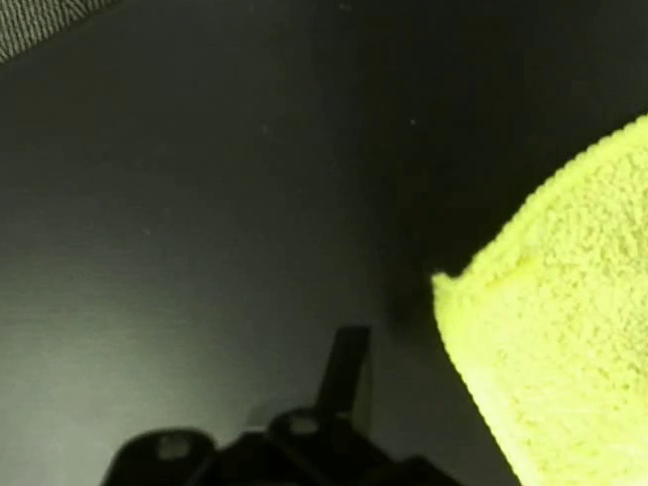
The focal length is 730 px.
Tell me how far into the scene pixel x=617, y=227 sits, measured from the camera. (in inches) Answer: 6.4
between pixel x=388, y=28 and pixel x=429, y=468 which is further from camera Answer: pixel x=388, y=28
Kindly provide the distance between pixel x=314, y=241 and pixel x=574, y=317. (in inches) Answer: 2.5
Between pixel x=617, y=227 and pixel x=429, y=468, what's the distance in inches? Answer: 3.6
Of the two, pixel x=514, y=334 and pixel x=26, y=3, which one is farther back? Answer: pixel x=26, y=3
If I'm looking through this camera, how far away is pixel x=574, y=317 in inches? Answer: 6.5
